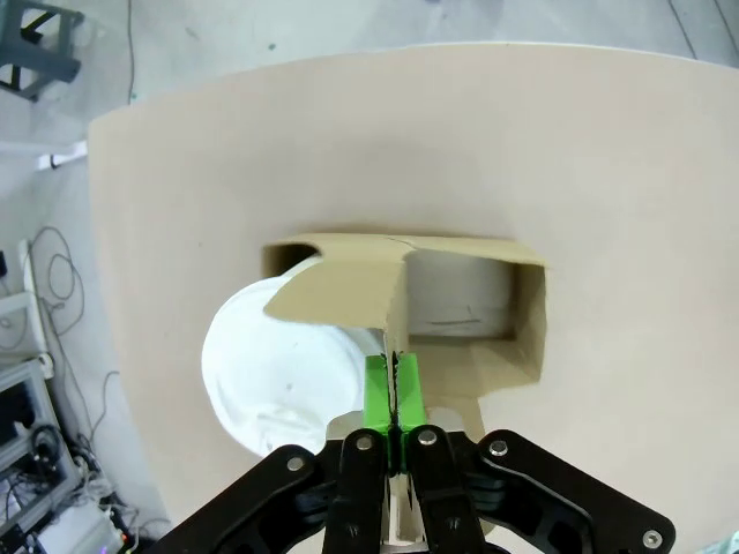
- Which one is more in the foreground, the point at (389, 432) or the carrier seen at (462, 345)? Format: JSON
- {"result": "point at (389, 432)"}
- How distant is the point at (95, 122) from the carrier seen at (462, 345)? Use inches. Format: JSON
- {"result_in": 16.6}
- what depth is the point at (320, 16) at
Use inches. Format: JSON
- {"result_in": 43.5}
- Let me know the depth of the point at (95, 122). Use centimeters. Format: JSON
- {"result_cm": 34.8}
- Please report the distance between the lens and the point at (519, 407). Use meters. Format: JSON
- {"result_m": 0.349}
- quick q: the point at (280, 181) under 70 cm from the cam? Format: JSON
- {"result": true}
